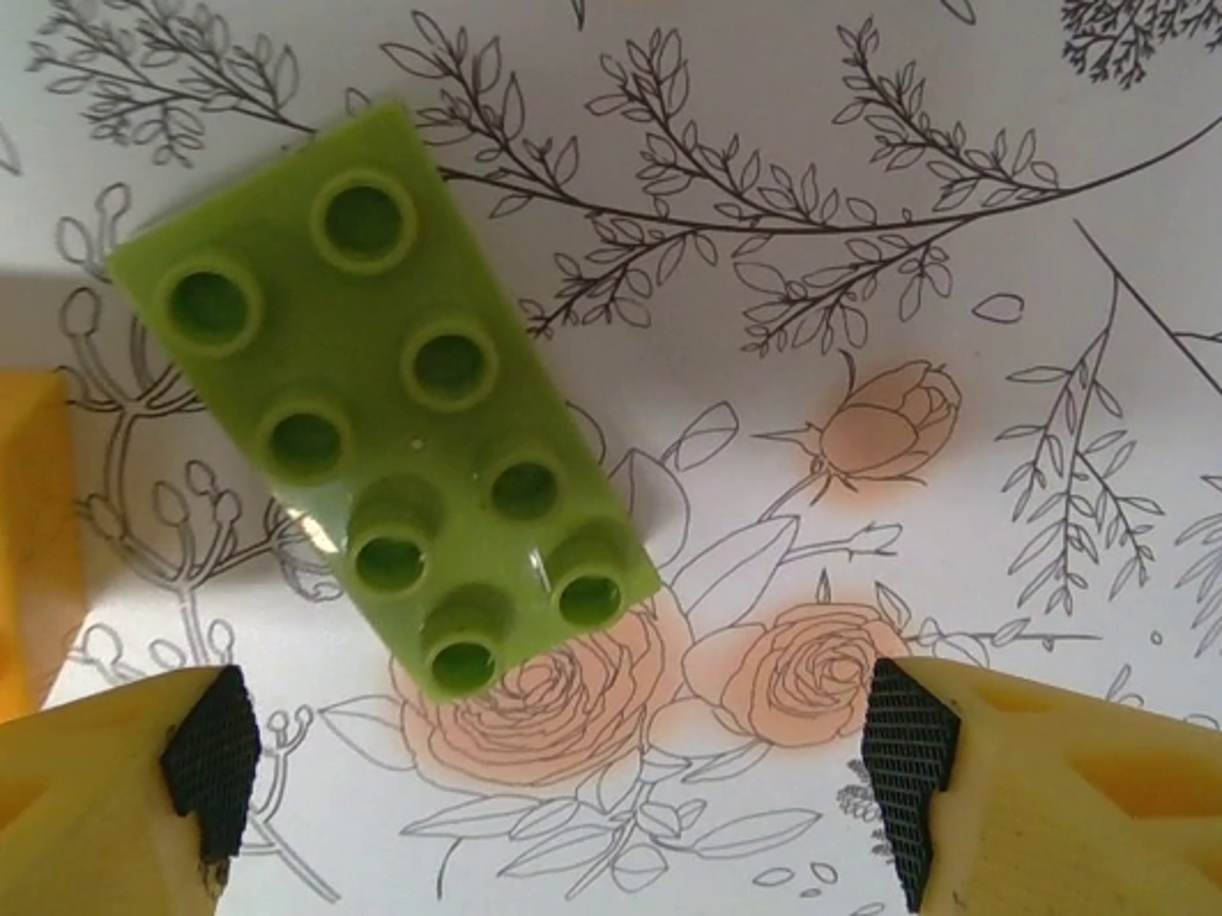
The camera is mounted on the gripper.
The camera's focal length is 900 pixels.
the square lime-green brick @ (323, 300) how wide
2.9 centimeters
